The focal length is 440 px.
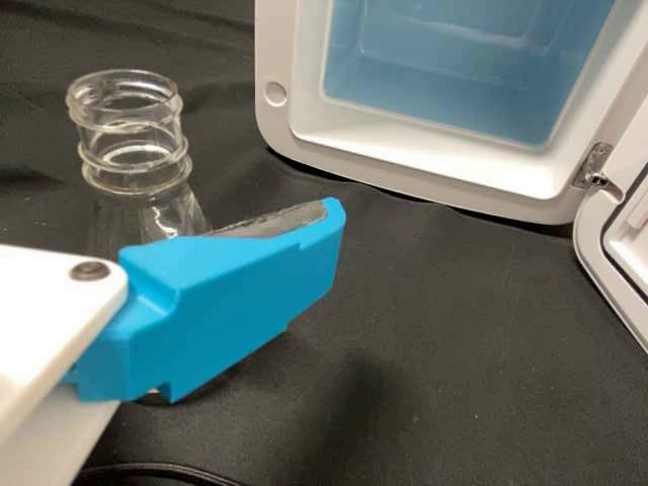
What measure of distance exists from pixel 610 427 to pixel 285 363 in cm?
16.9

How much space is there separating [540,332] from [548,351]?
0.52 inches

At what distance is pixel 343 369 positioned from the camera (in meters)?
0.234

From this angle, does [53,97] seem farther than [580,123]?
Yes

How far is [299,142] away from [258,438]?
0.228m

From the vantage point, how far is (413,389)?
0.230 metres

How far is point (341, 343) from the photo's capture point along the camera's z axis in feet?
0.807

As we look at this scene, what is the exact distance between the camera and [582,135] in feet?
1.015

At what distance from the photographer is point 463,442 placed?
0.213 metres

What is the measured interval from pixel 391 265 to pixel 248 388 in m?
0.126

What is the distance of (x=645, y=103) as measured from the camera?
0.863ft

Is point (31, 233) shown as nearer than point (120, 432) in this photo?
No

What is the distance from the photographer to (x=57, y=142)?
0.359 m

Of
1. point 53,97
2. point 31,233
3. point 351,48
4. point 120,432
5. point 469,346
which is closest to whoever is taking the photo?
point 120,432

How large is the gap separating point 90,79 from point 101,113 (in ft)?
0.067

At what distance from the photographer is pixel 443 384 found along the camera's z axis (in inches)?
9.24

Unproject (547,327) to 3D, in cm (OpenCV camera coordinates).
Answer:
(13.8, 5.1, 27.1)

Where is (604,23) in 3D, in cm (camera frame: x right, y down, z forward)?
(20.7, -16.0, 32.3)

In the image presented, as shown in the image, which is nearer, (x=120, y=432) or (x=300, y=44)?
(x=120, y=432)

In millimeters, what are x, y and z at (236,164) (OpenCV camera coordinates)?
(-69, -65, 363)

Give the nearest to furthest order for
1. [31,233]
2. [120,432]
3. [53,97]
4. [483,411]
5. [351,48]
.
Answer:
[120,432] → [483,411] → [31,233] → [53,97] → [351,48]

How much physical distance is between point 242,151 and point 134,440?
0.246 m

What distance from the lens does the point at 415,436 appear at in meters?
0.212
